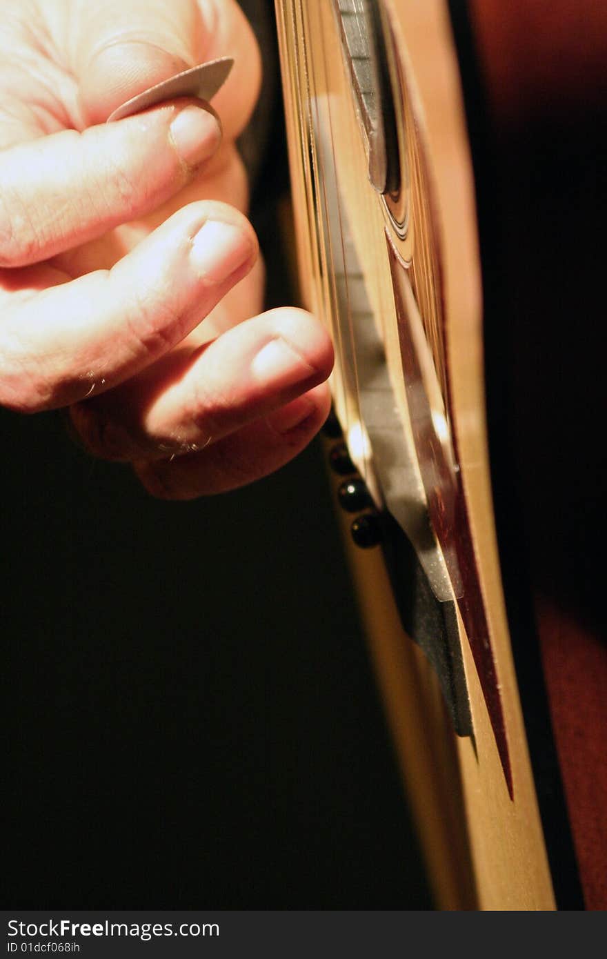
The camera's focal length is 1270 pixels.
Measured from the camera, the closer of pixel (x=560, y=692) and the guitar pick is pixel (x=560, y=692).
Pixel (x=561, y=605) has a depth from the camera of 17 centimetres.
Between pixel (x=493, y=361) and pixel (x=119, y=141), the one that comes first in depth is pixel (x=493, y=361).
As the crow flies, pixel (x=561, y=605) to pixel (x=119, y=141) is 13 centimetres.
